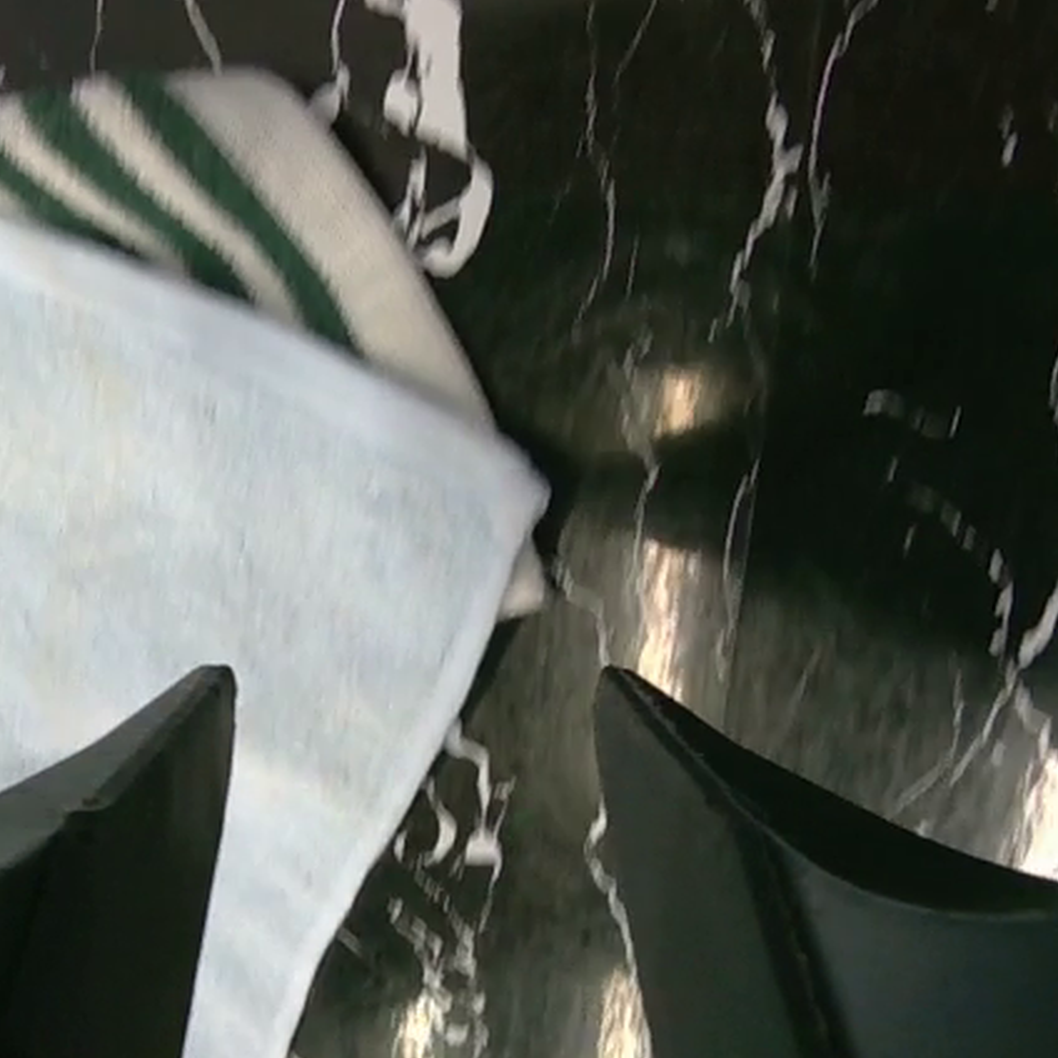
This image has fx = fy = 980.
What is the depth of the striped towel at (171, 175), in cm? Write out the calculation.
Physical span: about 3.8 cm
Edges: (139, 257), (212, 74)
Span in pixels = sqrt((212 - 139)^2 + (257 - 74)^2) = 197 px
Depth = focal length * physical span / span in pixels = 980 * 3.8 / 197 = 18.9 cm
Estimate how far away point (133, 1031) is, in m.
0.10
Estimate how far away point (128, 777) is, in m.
0.10
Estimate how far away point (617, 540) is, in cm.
17.9
